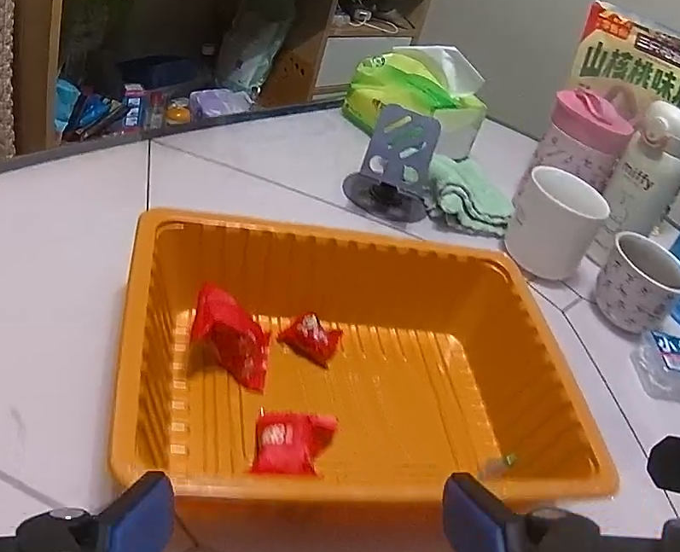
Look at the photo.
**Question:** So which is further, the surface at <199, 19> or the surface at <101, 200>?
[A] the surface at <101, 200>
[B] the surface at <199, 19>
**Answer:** B

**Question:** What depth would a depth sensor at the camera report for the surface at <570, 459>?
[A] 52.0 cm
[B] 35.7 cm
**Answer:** B

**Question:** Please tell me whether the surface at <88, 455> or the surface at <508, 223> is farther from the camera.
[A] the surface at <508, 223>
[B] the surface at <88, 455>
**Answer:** A

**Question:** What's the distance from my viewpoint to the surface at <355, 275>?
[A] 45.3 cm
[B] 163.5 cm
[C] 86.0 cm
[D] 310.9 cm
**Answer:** A

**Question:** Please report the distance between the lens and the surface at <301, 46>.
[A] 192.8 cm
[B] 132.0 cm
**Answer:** B

